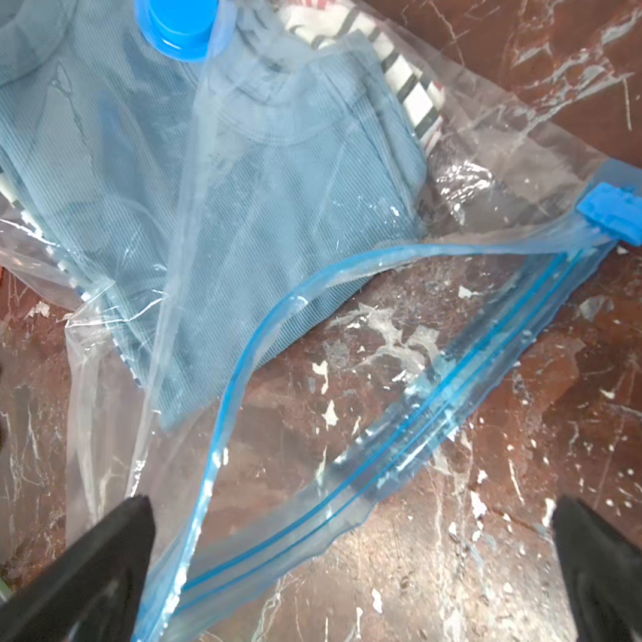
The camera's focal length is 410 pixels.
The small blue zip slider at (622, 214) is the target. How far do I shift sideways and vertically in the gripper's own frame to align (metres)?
0.10 m right, 0.04 m up
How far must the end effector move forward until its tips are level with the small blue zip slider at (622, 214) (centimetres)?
9 cm
